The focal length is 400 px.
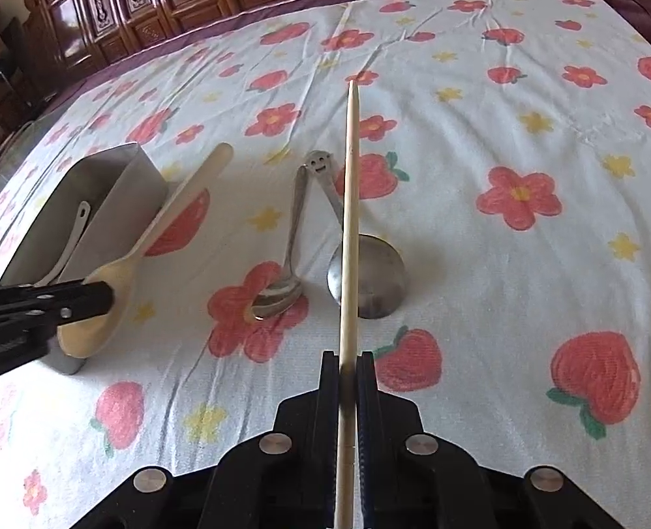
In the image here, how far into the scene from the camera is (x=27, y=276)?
30.9cm

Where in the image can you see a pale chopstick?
[349,218]

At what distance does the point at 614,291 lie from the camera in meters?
0.18

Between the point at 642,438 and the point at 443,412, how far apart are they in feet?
0.33

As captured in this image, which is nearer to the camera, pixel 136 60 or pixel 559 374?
pixel 559 374

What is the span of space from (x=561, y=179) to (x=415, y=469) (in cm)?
23.1

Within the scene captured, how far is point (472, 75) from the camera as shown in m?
0.33

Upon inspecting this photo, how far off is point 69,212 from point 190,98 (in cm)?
22.8

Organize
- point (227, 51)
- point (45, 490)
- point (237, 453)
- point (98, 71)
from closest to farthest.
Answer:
1. point (237, 453)
2. point (45, 490)
3. point (227, 51)
4. point (98, 71)

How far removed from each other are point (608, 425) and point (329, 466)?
149 mm

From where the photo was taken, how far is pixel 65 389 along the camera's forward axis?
0.25m

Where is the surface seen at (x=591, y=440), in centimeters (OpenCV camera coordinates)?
(11.9, 8.0, 14.0)

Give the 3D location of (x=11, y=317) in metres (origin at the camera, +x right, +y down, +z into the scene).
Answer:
(-0.129, 0.021, 0.127)

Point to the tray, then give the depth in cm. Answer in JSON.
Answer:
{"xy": [115, 191], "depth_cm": 29.0}

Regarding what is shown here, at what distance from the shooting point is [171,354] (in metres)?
0.24

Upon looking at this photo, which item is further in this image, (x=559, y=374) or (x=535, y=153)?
(x=535, y=153)

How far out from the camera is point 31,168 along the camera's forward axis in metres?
0.61

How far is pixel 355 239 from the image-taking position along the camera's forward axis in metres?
0.15

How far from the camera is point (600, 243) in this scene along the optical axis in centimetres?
19.5
